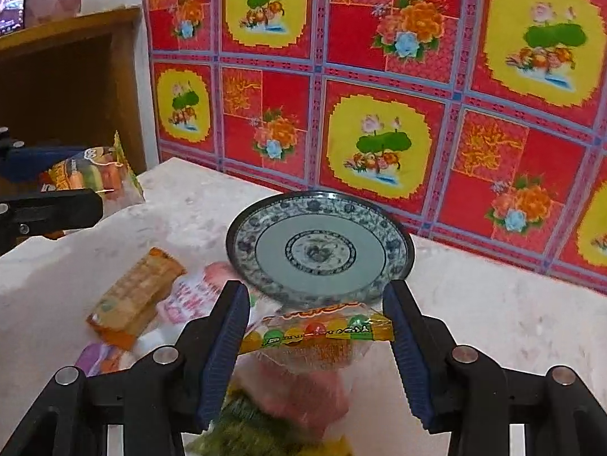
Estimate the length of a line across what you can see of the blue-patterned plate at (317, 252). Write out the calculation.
Actual size ≈ 17.2 cm
Edges: (228, 257), (412, 242)
Size in the image = √((412 − 228)² + (257 − 242)²) = 185 px
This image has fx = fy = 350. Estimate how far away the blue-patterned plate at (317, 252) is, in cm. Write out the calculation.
Depth = focal length × actual size ÷ size in the image = 350 × 17.2 ÷ 185 = 32.5 cm
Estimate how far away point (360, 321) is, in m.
0.106
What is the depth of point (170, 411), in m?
0.060
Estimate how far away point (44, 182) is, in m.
0.138
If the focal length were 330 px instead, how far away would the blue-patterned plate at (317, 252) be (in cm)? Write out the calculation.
Depth = focal length × actual size ÷ size in the image = 330 × 17.2 ÷ 185 = 30.7 cm
